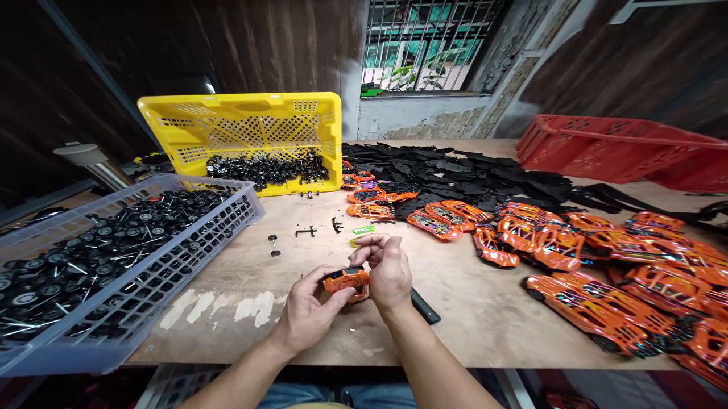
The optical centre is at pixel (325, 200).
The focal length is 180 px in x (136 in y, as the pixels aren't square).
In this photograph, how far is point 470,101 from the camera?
1.75 meters

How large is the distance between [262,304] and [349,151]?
2.916 ft

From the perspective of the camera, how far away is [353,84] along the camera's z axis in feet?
5.13

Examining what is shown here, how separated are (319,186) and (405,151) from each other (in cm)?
53.5

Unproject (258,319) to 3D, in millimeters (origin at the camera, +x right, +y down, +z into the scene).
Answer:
(-106, 252, 282)

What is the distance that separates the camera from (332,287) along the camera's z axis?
223 millimetres

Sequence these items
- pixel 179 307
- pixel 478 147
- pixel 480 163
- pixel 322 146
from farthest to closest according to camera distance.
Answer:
pixel 478 147 > pixel 480 163 > pixel 322 146 > pixel 179 307

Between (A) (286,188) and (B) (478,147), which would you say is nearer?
(A) (286,188)

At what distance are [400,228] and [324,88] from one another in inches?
75.40

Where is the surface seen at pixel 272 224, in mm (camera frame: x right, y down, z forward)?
(-140, 83, 475)

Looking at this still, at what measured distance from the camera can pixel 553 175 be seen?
675 mm

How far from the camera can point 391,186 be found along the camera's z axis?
1.930ft

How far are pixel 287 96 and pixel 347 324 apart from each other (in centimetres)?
63.2

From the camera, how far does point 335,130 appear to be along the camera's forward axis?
1.618 ft

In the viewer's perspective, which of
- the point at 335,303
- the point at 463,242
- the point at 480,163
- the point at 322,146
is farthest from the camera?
the point at 480,163

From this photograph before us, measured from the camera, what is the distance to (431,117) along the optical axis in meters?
1.85

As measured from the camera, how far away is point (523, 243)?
35.1 centimetres

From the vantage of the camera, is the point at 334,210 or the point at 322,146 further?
the point at 322,146

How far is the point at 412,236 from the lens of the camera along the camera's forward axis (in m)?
0.43

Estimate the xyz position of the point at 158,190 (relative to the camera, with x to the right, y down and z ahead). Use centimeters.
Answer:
(-46.4, -4.1, 49.2)

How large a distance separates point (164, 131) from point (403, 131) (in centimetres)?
218.7

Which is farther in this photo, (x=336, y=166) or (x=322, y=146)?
(x=322, y=146)

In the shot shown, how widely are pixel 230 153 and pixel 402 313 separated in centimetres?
73.6
